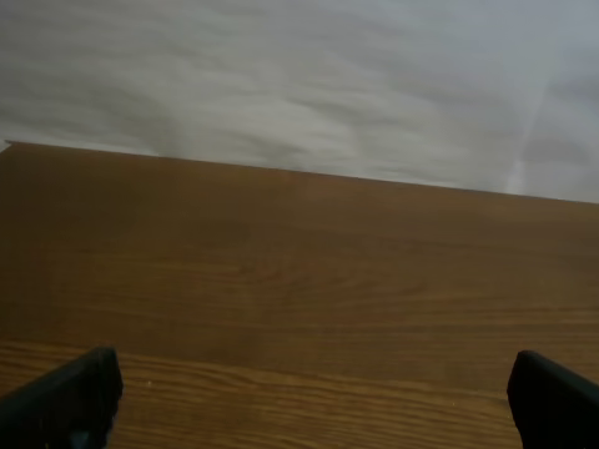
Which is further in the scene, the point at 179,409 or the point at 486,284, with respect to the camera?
the point at 486,284

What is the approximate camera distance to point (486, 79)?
1.790ft

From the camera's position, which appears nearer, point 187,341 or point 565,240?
point 187,341

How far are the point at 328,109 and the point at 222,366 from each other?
407mm

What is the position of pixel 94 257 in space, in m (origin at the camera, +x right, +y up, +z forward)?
(-0.207, -0.033, 0.413)

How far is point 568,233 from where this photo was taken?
0.523 m

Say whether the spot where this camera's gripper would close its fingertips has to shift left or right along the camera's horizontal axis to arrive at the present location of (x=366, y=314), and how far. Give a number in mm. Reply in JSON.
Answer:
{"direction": "right", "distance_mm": 58}

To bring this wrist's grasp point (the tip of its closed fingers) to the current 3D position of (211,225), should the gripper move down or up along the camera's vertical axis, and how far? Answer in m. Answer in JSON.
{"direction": "up", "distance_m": 0.035}

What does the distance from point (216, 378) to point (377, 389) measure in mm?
119

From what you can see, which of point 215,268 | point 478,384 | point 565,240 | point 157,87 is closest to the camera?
point 478,384

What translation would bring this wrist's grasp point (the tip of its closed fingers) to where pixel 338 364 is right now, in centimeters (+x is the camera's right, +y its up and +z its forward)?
(2.8, -7.3, 21.8)

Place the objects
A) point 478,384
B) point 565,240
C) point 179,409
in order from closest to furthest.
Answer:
point 179,409 → point 478,384 → point 565,240

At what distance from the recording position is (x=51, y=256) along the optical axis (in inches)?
16.17

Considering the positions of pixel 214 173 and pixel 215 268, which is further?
pixel 214 173

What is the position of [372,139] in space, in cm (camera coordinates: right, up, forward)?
(11.0, 12.8, 60.5)

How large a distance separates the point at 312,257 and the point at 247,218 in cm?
10.8

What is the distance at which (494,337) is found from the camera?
0.350m

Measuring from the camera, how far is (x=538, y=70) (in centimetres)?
53.3

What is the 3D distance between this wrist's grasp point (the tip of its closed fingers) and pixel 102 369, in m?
0.048

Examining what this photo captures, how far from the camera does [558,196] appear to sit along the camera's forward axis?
2.025 feet

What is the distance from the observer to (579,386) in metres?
0.073

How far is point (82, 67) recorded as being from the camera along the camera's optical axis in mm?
594

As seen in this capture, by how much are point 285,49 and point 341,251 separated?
11.69 inches

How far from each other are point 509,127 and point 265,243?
15.63 inches

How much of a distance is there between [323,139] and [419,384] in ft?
1.322

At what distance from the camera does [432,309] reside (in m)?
0.376

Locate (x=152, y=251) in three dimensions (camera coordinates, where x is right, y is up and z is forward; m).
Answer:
(-0.154, -0.028, 0.429)
